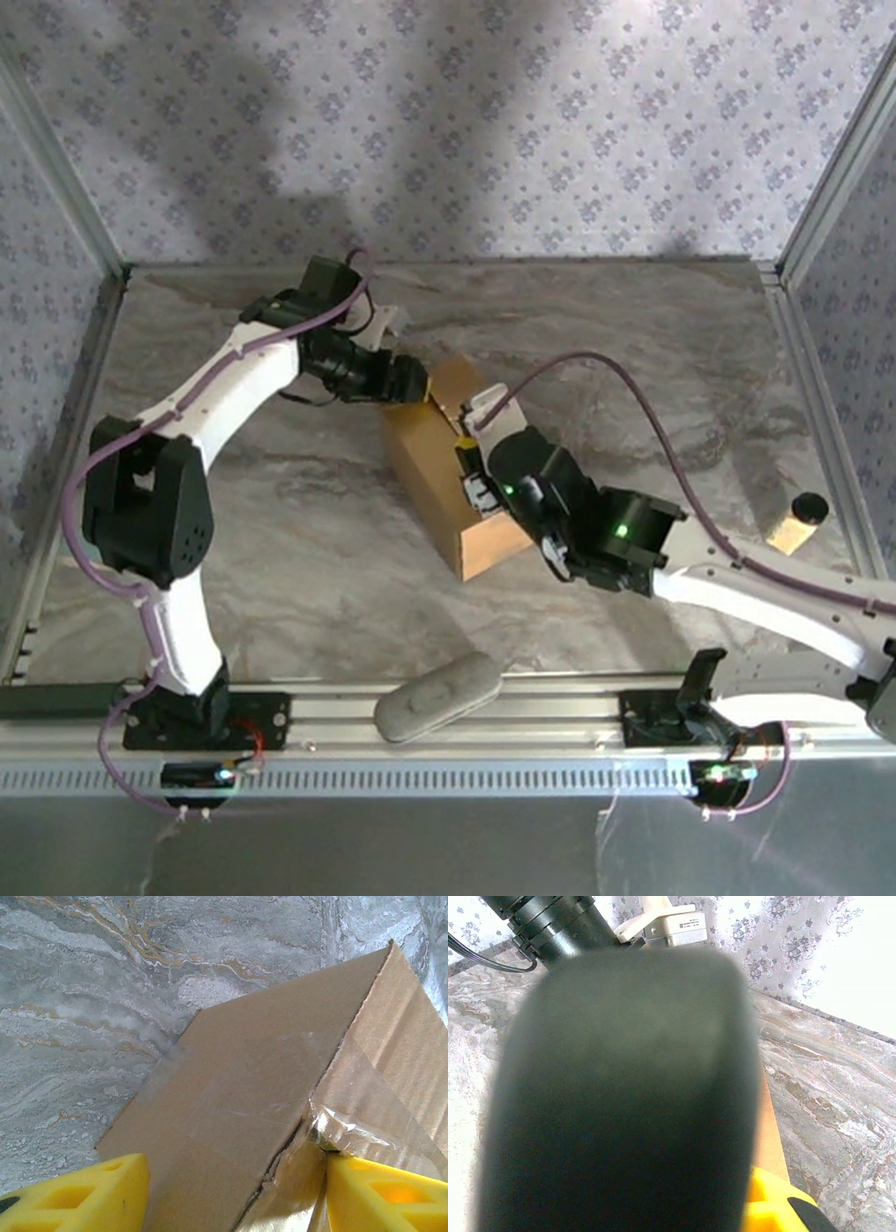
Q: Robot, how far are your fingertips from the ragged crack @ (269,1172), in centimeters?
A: The fingertips are 2.6 cm from the ragged crack @ (269,1172).
